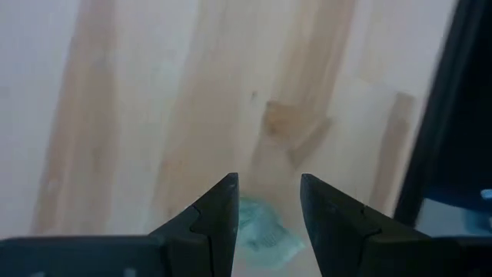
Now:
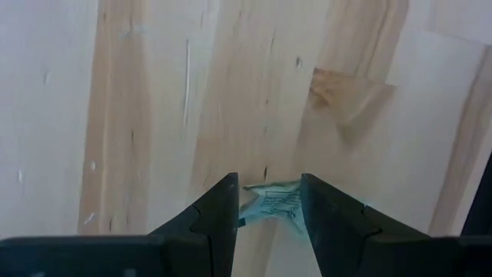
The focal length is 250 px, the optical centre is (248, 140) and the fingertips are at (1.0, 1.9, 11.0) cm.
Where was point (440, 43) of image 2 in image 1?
[364, 88]
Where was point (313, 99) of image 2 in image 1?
[266, 128]
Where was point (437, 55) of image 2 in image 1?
[363, 96]
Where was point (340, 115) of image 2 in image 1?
[289, 141]
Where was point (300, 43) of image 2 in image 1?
[256, 78]
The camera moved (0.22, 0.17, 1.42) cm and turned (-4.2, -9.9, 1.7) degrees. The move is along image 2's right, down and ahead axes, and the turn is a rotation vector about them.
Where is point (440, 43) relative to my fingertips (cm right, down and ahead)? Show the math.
Match in image 1: (364, 88)
Lens distortion: small, but the point shifts too little to triangulate reliably
Depth by eye ≈ 11.2 cm
Right of the camera = (x − centre x) × depth ÷ focal length = (440 − 248) × 11.2 ÷ 250 = 8.6 cm
Down from the camera = (y − centre y) × depth ÷ focal length = (43 − 140) × 11.2 ÷ 250 = -4.3 cm
Offset = (right, down, depth) − fingertips = (8.6, -4.3, 11.2) − (1.0, 1.9, 11.0) = (7.6, -6.2, 0.2) cm
Is that point where the fingertips would close? no
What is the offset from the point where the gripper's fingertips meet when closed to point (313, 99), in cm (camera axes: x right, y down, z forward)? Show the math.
Match in image 1: (266, 128)
Lens distortion: small
With the camera's turn undone = (266, 128) rotated by (4.2, 9.9, -1.7) degrees = (310, 108)
Shift in y = 108 − 99 = 9 px, too small to triangulate
Depth by eye ≈ 11.3 cm
Right of the camera = (x − centre x) × depth ÷ focal length = (313 − 248) × 11.3 ÷ 250 = 2.9 cm
Down from the camera = (y − centre y) × depth ÷ focal length = (99 − 140) × 11.3 ÷ 250 = -1.9 cm
Offset = (right, down, depth) − fingertips = (2.9, -1.9, 11.3) − (1.0, 1.9, 11.0) = (1.9, -3.8, 0.3) cm
Is that point where the fingertips would close? no
